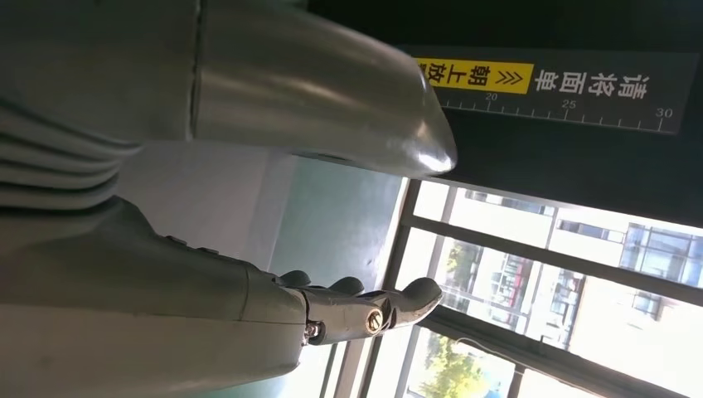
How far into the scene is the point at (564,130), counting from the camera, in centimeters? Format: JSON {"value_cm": 20.3}
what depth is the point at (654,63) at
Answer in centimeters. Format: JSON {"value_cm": 18.5}
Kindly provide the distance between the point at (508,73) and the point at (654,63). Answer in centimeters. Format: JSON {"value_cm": 7.0}
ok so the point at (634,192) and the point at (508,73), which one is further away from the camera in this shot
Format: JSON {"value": "point at (508,73)"}
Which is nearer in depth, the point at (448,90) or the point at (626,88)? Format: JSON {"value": "point at (626,88)"}
